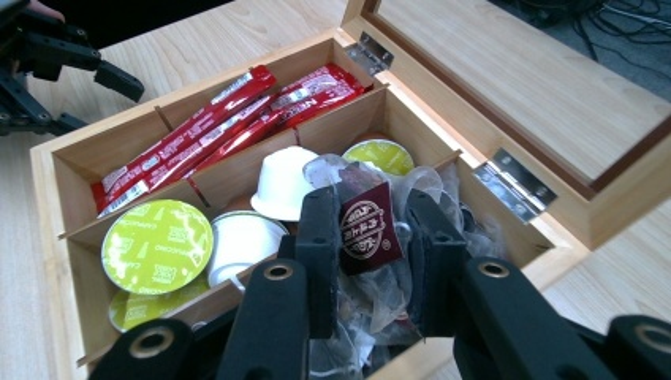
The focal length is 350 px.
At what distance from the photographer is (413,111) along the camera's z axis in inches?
8.40

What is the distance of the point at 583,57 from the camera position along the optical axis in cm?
34.5

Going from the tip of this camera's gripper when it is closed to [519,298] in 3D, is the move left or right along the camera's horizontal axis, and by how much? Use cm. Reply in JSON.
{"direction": "right", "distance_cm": 2.4}

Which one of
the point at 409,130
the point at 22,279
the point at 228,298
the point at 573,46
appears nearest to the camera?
the point at 228,298

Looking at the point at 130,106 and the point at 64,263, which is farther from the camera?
the point at 130,106

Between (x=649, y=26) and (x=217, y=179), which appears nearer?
(x=217, y=179)

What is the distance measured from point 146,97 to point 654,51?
1.743 metres

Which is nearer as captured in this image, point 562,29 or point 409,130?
point 409,130

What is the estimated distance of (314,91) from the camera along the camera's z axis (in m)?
0.256

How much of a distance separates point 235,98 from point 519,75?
0.274 m

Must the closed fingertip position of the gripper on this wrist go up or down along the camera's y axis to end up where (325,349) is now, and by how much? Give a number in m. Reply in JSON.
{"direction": "down", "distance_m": 0.066}

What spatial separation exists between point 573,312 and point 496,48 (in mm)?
270

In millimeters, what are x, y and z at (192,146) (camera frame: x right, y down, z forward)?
(-93, -28, 225)

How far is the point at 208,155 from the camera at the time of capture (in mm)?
221

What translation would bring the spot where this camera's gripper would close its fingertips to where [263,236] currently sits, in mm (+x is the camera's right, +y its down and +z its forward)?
(-49, 20, 81)

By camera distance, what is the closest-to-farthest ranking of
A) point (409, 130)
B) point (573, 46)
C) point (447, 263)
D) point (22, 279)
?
point (447, 263) < point (409, 130) < point (22, 279) < point (573, 46)

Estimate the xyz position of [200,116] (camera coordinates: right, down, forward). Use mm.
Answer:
(-92, -50, 235)

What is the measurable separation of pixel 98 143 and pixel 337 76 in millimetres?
171

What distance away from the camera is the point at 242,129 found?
226 mm

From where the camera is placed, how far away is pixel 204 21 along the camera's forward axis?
0.417 metres

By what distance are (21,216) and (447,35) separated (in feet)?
1.425

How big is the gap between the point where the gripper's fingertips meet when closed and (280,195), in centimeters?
9.1

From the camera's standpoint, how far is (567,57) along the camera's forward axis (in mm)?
346

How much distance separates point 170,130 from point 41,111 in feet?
0.344

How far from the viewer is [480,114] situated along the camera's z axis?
193 mm

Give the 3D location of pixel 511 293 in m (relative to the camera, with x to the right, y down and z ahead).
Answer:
(0.032, 0.019, 0.062)

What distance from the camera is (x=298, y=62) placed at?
0.261 metres
